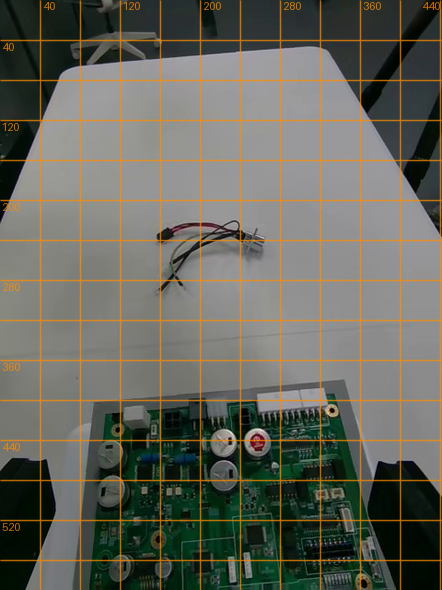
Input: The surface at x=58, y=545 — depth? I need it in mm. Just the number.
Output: 340
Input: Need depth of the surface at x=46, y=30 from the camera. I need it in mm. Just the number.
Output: 3186
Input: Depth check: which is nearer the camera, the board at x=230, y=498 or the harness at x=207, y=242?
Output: board
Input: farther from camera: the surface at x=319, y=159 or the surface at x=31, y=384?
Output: surface at x=319, y=159
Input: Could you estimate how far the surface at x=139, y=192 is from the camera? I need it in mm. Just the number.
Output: 655
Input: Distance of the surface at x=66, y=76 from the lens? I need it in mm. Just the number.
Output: 972
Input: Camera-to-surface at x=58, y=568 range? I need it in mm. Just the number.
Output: 330
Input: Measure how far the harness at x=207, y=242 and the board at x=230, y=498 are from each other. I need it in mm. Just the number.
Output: 385
